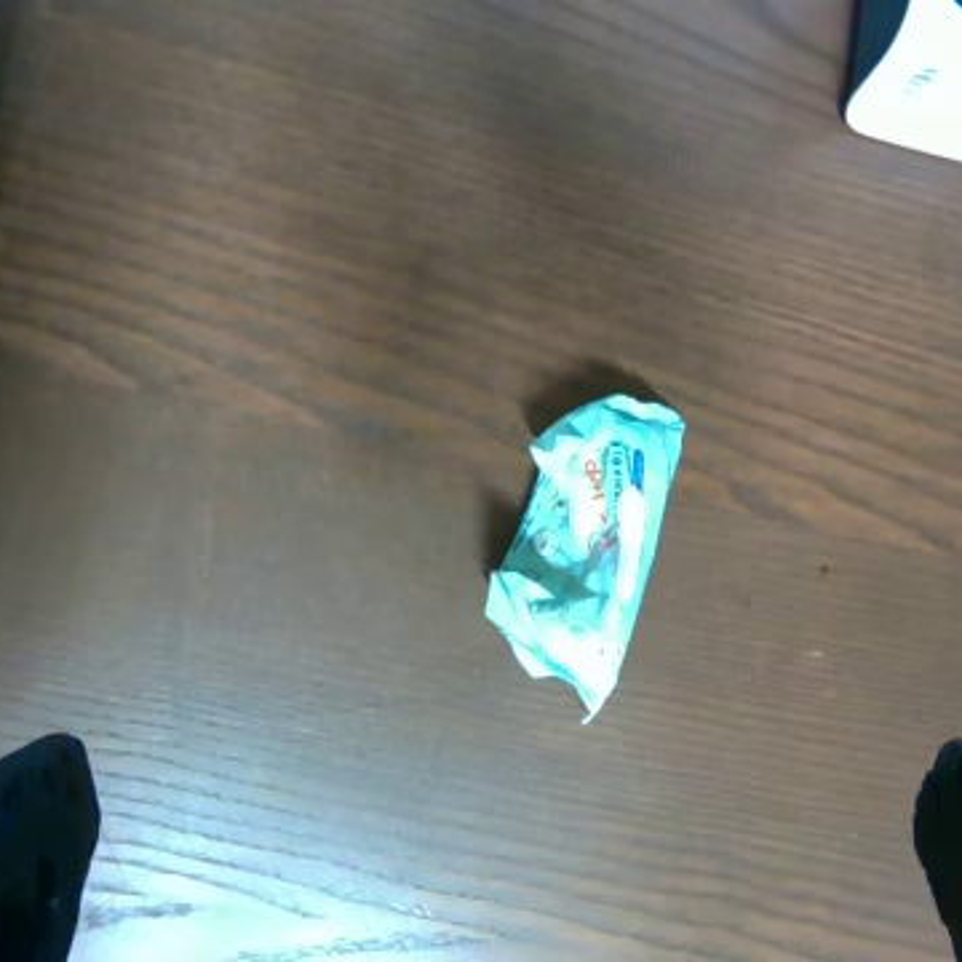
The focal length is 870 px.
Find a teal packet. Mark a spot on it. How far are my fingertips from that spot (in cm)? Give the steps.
Where the fingertips would meet: pixel (492, 790), depth ≈ 9.5 cm
Teal packet: pixel (567, 583), depth ≈ 31.8 cm
Forward = object depth - fingertip depth = 31.8 - 9.5 = 22.3 cm
Right of the fingertips ≈ 2.5 cm
Down from the fingertips ≈ 0.3 cm
Distance = √(forward² + right² + down²) = √(22.3² + 2.5² + 0.3²) = 22.4 cm
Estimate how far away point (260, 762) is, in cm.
32.6
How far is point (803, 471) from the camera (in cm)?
37.9
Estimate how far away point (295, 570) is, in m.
0.34
